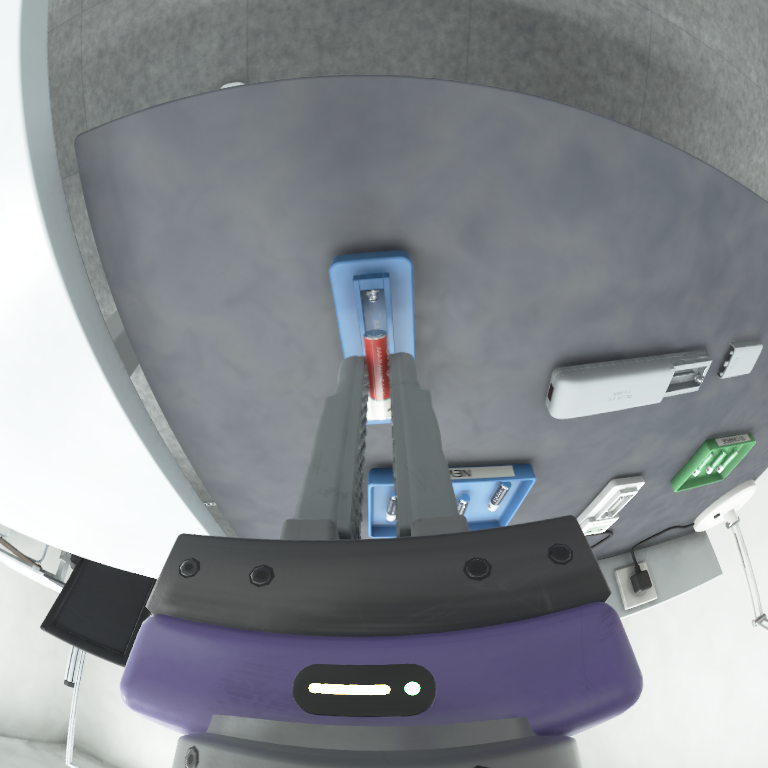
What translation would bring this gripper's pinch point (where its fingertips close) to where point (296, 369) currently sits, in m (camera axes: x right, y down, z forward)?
(-0.054, -0.003, 0.059)

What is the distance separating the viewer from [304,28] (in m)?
0.500

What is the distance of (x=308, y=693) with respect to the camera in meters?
0.034

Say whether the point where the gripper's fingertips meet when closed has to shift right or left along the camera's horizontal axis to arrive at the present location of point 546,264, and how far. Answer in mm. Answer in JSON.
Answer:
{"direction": "right", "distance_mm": 94}

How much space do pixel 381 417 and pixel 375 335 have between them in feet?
0.137

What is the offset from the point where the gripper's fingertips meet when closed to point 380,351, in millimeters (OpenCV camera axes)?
(1, -8, -14)

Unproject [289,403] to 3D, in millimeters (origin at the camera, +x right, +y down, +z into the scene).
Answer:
(-67, 14, 247)

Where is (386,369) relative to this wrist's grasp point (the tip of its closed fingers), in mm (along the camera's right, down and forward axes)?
(4, 0, -8)

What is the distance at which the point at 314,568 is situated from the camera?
0.182ft

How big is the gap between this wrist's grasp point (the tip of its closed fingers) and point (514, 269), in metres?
0.095

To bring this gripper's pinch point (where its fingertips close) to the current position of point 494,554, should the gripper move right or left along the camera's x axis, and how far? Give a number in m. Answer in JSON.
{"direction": "right", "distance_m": 0.021}

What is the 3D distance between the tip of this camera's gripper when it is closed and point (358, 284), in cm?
4.3

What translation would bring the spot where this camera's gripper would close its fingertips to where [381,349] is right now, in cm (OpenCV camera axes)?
(0.1, -0.9, -1.4)

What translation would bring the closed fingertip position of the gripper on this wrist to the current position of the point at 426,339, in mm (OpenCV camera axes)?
(28, -20, 46)

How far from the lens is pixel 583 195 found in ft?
0.498

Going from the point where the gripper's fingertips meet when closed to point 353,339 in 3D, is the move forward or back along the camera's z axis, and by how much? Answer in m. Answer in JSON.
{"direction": "forward", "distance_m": 0.031}

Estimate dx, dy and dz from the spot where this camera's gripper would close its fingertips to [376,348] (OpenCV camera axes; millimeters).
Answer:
(-1, -9, -15)

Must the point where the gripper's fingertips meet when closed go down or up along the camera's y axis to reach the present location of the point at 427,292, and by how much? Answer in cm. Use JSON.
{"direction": "up", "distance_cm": 4.4}
